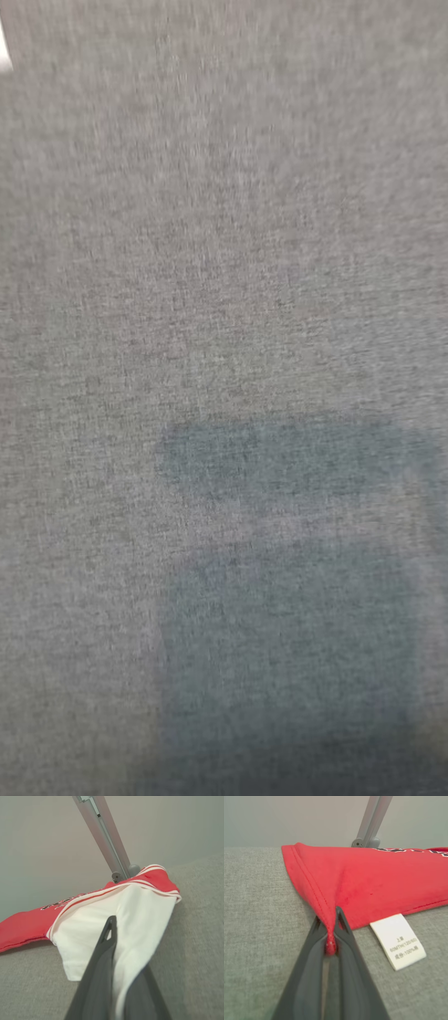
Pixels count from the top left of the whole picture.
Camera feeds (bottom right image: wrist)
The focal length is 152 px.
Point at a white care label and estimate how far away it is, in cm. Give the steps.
Position in the image: (398, 941)
Edges: (387, 917), (411, 964)
Size in the image = sqrt((411 - 387)^2 + (964 - 917)^2) = 53 px
Actual size ≈ 3.4 cm
Depth = focal length * actual size / size in the image = 152 * 3.4 / 53 = 9.8 cm
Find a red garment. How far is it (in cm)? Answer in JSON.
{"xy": [389, 880], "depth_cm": 13.6}
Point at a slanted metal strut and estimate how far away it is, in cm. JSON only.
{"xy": [373, 817], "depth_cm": 45.2}
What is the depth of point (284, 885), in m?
0.121
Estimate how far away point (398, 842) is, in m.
0.539
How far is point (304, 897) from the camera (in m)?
0.111
